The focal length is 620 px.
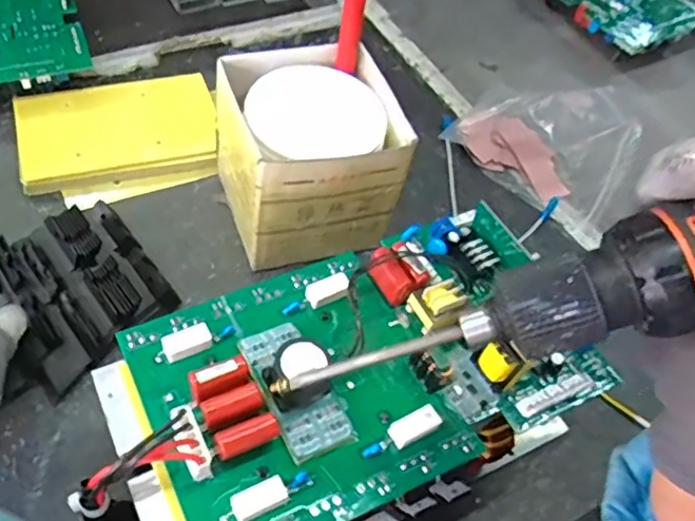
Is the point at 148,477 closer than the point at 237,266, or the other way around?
the point at 148,477

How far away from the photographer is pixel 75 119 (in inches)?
19.64

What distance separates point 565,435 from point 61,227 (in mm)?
368

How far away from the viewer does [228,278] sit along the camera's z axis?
450 mm

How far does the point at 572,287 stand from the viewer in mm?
202

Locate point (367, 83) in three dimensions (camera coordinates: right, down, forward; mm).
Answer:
(13, -127, 451)

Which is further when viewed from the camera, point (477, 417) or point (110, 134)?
point (110, 134)

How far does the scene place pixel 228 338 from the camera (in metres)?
0.307

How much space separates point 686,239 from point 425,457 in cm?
14.8

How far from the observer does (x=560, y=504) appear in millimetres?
391

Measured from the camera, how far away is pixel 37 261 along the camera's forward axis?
1.324 ft

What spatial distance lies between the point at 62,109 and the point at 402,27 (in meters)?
0.387

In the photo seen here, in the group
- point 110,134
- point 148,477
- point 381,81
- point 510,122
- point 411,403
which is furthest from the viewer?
point 510,122

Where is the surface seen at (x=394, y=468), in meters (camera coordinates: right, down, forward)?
(0.021, 0.094, 0.282)

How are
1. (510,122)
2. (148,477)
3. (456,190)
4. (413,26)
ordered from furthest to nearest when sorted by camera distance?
(413,26) > (510,122) > (456,190) > (148,477)

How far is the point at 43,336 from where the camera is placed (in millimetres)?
373

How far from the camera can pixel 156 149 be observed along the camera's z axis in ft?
1.647

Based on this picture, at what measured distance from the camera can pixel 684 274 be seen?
0.630 ft

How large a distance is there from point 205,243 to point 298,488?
24.4cm

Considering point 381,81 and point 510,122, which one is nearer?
point 381,81

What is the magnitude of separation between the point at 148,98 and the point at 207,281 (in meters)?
0.195

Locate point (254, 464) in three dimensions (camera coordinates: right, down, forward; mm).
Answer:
(-42, 91, 272)
